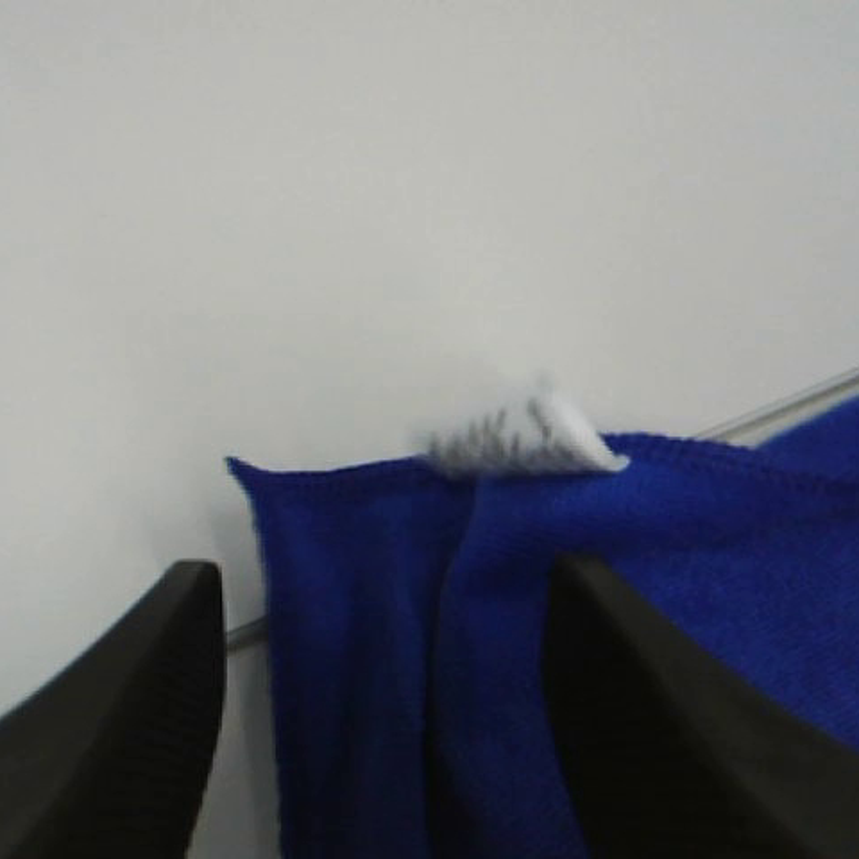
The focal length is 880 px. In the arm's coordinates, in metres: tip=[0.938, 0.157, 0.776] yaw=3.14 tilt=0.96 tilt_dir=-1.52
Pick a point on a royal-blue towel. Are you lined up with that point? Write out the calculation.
Royal-blue towel: at (799, 553)
Where the gripper would land if lowered vertically: (389, 710)
Error right in the picture ≈ 0.081 m
Error up in the picture ≈ 0.031 m
Picture right, in the arm's axes = (cos(yaw), sin(yaw)) = (cos(3.14), sin(3.14)) = (-1.000, 0.002)
Picture up, in the arm's axes = (-sin(yaw), cos(yaw)) = (-0.002, -1.000)
Move = error right * picture right + error up * picture up = 0.081 * (-1.000, 0.002) + 0.031 * (-0.002, -1.000) = (-0.081, -0.031) m
Target = tip + move = (0.938, 0.157) + (-0.081, -0.031) = (0.857, 0.126) m
Length of the move = sqrt((-0.081)^2 + (-0.031)^2) = 0.087 m
Lined up (within 0.02 m)? 0.087 >= 0.02, so no
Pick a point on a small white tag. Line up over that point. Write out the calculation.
Small white tag: at (535, 437)
Where the gripper would land if lowered vertically: (389, 710)
Error right in the picture ≈ 0.031 m
Error up in the picture ≈ 0.054 m
Picture right, in the arm's axes = (cos(yaw), sin(yaw)) = (cos(3.14), sin(3.14)) = (-1.000, 0.002)
Picture up, in the arm's axes = (-sin(yaw), cos(yaw)) = (-0.002, -1.000)
Move = error right * picture right + error up * picture up = 0.031 * (-1.000, 0.002) + 0.054 * (-0.002, -1.000) = (-0.031, -0.054) m
Target = tip + move = (0.938, 0.157) + (-0.031, -0.054) = (0.907, 0.103) m
Length of the move = sqrt((-0.031)^2 + (-0.054)^2) = 0.062 m
Lined up to begin with (within 0.02 m)? 0.062 >= 0.02, so no
